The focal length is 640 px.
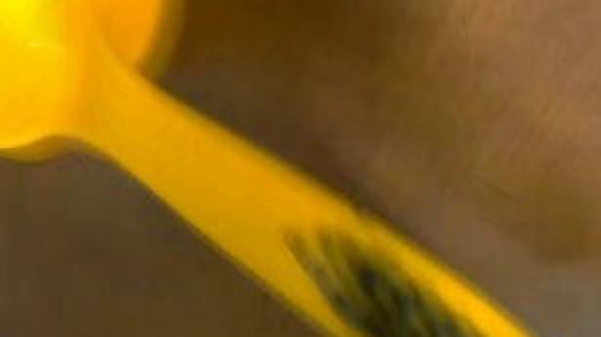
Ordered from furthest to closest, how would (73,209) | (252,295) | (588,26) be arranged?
(73,209) > (252,295) > (588,26)

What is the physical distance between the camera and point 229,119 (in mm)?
129

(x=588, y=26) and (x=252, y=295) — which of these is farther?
(x=252, y=295)

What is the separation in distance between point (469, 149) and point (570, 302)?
0.033m

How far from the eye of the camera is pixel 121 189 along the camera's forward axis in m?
0.155

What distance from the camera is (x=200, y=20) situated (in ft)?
0.403

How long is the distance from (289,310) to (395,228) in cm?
3.7

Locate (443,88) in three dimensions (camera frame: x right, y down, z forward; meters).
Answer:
(0.024, -0.013, 0.104)

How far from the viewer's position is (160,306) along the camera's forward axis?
16.7cm

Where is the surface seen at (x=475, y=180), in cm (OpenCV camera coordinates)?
(3.0, 0.2, 10.8)

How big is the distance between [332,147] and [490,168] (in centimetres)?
3.0

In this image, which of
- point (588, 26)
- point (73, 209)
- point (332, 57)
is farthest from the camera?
point (73, 209)

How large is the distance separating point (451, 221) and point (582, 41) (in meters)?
0.039

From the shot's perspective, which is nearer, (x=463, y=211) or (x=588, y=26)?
(x=588, y=26)

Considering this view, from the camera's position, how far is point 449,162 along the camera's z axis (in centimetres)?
10.9

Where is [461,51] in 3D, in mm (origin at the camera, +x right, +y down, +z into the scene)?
(26, -19, 100)

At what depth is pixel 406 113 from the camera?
10.9 cm

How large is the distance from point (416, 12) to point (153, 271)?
0.098 metres

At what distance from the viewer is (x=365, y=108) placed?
0.113 m

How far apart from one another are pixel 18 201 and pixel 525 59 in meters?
0.143

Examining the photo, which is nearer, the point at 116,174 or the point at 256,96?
the point at 256,96

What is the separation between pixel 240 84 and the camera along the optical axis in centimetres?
12.4

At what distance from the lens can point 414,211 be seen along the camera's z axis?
11.7 cm
